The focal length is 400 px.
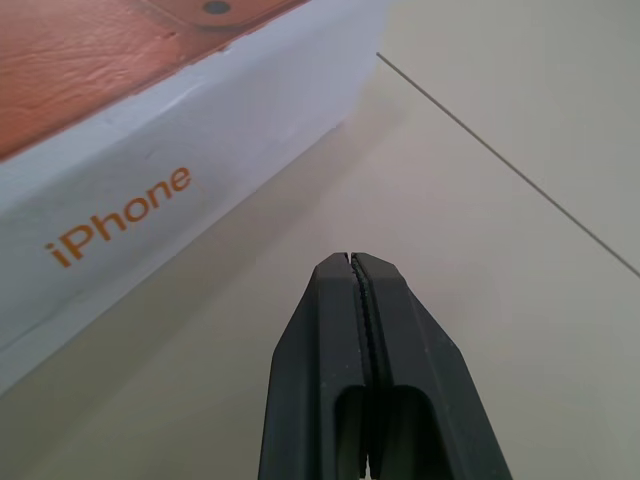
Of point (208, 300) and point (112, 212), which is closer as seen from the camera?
point (112, 212)

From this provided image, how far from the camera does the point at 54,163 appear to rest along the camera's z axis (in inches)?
2.93

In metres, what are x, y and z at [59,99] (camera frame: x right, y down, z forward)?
(-0.052, -0.028, 0.079)

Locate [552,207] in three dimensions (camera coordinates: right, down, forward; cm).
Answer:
(10.8, -1.5, 17.8)

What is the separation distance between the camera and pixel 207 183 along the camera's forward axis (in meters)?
0.115

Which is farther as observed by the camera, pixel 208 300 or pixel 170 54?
pixel 208 300

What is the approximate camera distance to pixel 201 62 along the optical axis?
0.293 feet

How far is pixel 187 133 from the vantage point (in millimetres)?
95

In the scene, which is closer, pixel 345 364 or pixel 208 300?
pixel 345 364

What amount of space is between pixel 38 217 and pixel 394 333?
0.071 metres

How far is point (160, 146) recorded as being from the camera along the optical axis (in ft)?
0.298

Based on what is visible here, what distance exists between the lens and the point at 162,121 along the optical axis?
8.7 centimetres

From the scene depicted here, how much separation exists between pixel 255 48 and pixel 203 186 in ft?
0.132

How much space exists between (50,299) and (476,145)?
177mm

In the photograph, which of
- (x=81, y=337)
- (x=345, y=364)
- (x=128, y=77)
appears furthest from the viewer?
(x=81, y=337)

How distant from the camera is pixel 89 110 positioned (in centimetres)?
7.8

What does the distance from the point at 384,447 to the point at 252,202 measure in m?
0.105

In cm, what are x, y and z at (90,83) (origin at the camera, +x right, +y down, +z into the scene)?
(-4.7, -3.3, 8.2)

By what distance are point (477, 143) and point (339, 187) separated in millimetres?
75

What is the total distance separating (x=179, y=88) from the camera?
0.087 m

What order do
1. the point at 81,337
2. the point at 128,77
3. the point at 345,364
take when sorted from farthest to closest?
1. the point at 81,337
2. the point at 128,77
3. the point at 345,364

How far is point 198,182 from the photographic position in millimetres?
110
